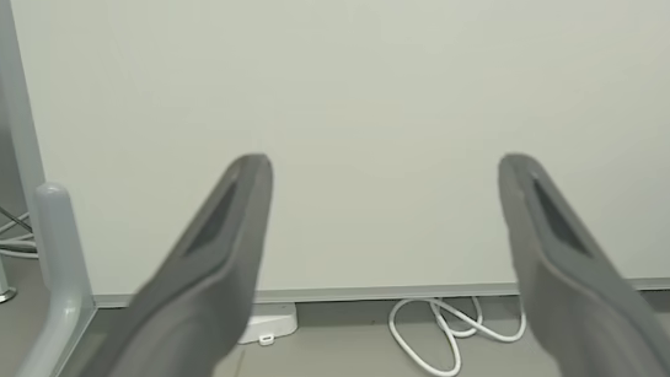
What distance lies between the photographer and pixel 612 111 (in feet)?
2.29

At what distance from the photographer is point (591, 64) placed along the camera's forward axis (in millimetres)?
670

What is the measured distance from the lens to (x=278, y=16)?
2.157 feet

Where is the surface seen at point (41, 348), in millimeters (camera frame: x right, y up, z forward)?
(-340, -185, 760)

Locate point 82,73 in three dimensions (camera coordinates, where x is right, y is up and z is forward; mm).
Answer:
(-279, 131, 697)

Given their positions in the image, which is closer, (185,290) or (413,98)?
(185,290)

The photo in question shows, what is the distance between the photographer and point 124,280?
0.83 meters

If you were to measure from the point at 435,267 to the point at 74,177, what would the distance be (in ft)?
1.53

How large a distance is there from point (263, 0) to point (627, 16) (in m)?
0.41

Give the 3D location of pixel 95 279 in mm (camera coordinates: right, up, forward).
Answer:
(-307, -116, 831)

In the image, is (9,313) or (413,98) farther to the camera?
(9,313)

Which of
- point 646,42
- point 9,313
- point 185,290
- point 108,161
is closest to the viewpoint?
point 185,290

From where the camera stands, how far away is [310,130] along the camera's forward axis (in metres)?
0.72

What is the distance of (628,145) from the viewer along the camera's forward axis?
2.360 ft

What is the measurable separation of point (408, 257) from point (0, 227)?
74.1cm

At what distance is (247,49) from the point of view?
67.7 centimetres

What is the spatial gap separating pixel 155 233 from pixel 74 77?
215 mm

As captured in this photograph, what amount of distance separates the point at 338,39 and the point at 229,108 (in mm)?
152

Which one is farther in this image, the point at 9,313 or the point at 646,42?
the point at 9,313

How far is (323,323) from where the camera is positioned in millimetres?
891

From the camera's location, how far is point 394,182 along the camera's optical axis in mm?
753

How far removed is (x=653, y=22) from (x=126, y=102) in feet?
2.02

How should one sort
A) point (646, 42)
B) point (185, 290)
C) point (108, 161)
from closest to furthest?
point (185, 290) → point (646, 42) → point (108, 161)
